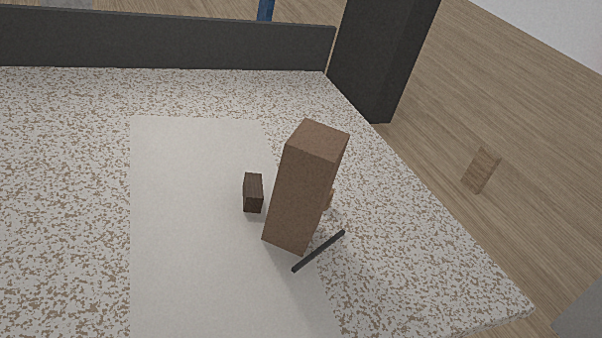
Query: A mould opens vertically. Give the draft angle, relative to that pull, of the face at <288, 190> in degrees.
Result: 0 deg
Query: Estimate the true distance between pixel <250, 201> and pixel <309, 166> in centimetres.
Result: 19.3 centimetres
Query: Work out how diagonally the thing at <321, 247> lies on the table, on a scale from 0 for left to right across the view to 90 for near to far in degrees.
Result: 50 deg
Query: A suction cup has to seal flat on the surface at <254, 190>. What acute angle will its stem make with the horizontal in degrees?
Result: 90 deg
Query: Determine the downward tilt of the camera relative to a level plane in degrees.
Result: 35 deg
